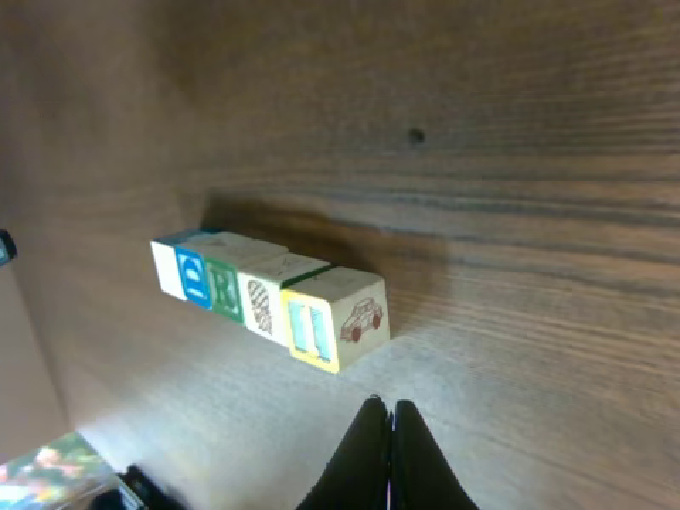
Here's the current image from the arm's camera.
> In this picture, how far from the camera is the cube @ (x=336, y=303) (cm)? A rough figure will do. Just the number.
17
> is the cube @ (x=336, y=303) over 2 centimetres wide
Yes
